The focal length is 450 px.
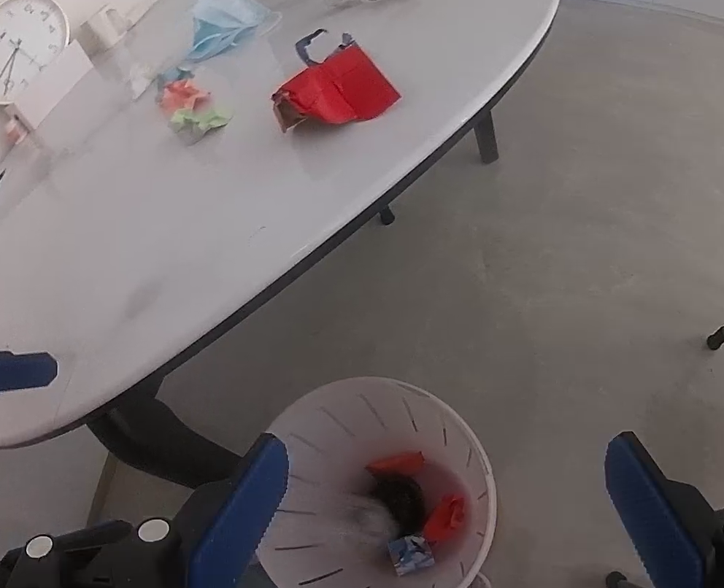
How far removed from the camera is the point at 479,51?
32.0cm

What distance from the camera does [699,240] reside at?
3.012 ft

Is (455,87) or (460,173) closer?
(455,87)

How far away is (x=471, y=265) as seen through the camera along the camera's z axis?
3.573 ft

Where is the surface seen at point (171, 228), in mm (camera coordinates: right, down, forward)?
(-146, -50, 317)

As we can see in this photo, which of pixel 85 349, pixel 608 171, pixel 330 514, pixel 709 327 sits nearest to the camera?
pixel 85 349

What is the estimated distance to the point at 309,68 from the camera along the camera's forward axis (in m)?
0.290

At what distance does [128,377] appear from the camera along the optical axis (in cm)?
25.9

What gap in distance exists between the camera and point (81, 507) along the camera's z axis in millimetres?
1091

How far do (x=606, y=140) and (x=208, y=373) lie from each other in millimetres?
1348

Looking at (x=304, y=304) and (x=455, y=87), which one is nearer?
(x=455, y=87)

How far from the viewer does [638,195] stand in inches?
40.98

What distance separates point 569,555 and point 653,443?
292 millimetres

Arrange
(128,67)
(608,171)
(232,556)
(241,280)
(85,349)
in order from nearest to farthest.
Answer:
(232,556)
(241,280)
(85,349)
(128,67)
(608,171)

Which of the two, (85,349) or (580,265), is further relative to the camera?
(580,265)

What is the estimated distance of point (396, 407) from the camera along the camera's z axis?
488 millimetres

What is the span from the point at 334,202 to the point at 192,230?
111mm

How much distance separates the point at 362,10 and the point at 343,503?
61.1cm

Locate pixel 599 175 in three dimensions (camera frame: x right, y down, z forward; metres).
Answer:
(0.657, -0.349, 1.113)

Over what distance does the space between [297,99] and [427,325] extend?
814 millimetres

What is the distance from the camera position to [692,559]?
51mm

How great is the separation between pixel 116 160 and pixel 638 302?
104.1 cm

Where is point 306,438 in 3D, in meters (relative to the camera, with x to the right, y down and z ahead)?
(-0.066, 0.161, 0.489)
